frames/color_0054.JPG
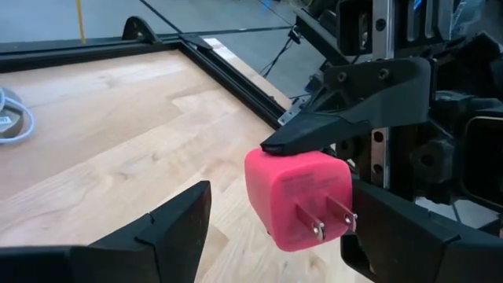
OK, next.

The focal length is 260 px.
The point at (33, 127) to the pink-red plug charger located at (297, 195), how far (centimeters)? 31.6cm
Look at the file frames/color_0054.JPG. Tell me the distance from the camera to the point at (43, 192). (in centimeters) 24.9cm
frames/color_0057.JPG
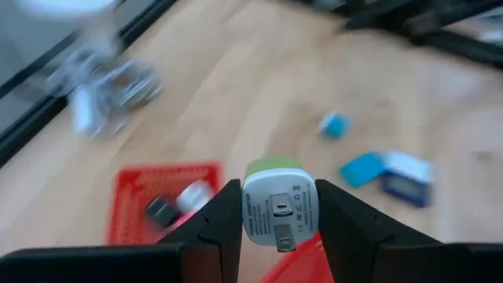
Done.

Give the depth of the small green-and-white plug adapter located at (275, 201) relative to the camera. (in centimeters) 9.2cm
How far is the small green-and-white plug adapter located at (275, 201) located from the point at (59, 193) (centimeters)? 33.1cm
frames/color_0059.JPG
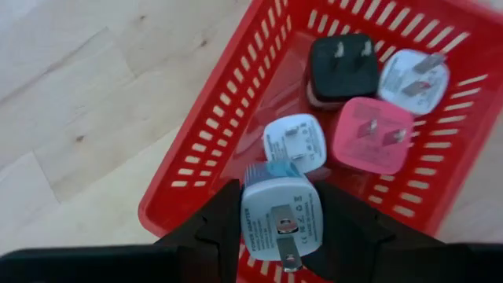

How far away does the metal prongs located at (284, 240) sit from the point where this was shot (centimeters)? 8.9cm
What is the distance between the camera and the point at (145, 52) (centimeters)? 18.0cm
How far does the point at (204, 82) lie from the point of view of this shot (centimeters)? 17.4cm
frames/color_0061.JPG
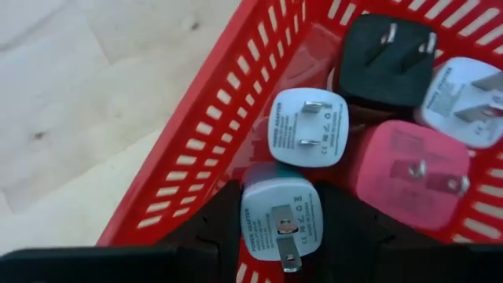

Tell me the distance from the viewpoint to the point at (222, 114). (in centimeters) 10.5cm
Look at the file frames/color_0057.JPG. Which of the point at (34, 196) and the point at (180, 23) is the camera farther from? the point at (180, 23)
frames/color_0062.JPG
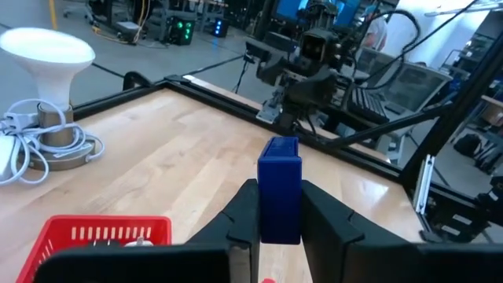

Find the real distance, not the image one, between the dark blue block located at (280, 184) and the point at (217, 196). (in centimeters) 34.4cm
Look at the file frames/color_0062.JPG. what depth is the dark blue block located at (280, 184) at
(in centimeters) 9.5cm
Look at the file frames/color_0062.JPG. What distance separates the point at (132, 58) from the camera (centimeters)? 350.0cm
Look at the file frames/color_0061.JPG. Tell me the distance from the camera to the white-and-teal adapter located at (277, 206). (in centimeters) 8.9cm
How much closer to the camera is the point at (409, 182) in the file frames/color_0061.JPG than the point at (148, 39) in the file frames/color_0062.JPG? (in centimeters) 445.5cm
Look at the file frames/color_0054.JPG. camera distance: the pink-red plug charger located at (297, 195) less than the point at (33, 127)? yes
